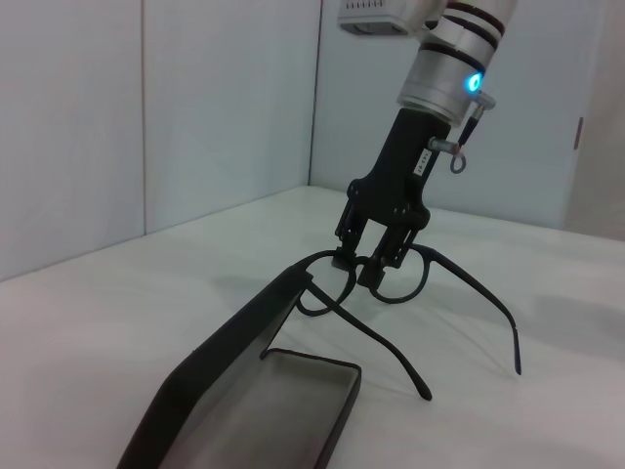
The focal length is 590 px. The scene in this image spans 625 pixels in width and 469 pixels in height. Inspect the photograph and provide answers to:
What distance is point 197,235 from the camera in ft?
2.265

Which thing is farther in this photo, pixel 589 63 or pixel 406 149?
pixel 589 63

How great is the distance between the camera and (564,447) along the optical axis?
35.2 centimetres

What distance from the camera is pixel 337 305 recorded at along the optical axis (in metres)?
0.425

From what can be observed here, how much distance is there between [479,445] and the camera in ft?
1.138

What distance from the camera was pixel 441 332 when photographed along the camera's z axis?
1.610 feet

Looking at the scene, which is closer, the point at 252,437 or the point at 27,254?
the point at 252,437

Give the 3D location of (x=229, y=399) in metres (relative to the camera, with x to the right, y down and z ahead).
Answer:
(-0.048, 0.100, 0.369)

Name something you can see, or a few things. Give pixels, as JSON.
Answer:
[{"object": "glasses", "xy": [422, 283]}]

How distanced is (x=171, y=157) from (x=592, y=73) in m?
0.562

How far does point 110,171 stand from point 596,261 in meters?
0.561

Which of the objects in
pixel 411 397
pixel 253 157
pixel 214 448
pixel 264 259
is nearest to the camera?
pixel 214 448

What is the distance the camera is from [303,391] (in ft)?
1.256

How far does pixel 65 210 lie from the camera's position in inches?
21.95

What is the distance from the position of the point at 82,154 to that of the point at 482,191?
581mm

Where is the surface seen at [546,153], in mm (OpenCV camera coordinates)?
(339, -118, 848)

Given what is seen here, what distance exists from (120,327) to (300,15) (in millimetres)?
578

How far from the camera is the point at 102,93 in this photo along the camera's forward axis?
563 mm
